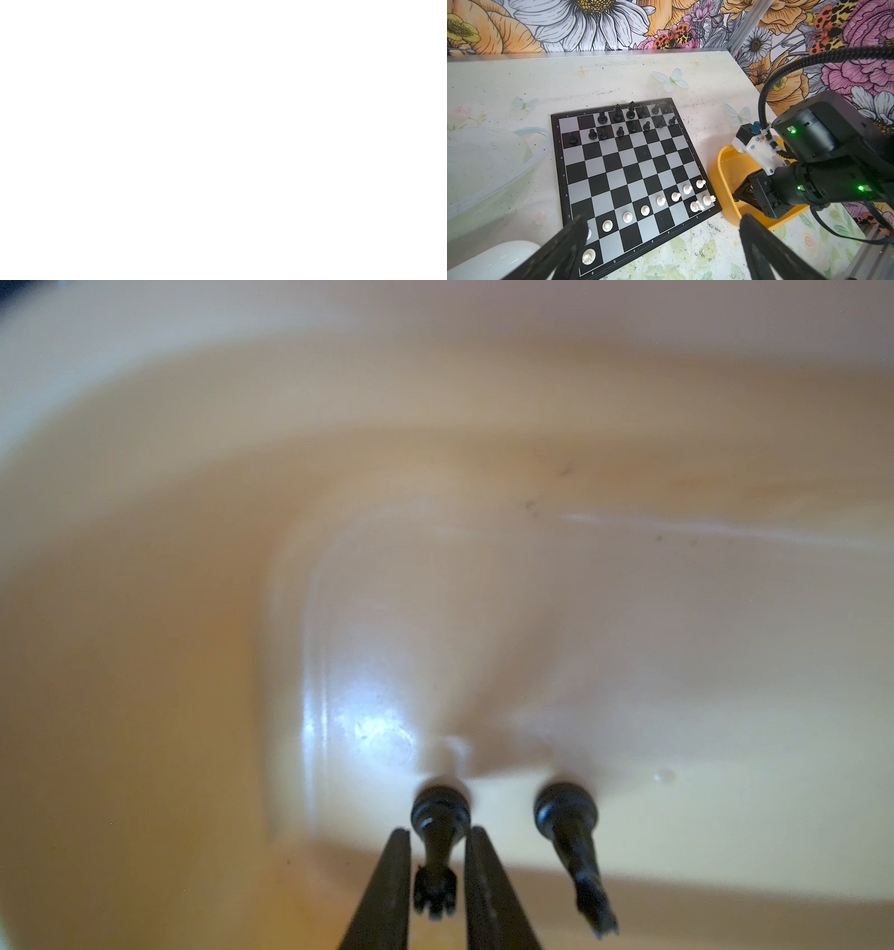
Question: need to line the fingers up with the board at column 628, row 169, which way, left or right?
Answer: Measured against the claw, the board at column 628, row 169 lies left.

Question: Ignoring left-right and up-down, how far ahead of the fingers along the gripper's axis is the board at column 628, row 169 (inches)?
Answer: Looking down the gripper's axis, the fingertips are behind the board at column 628, row 169 by 7.5 inches.

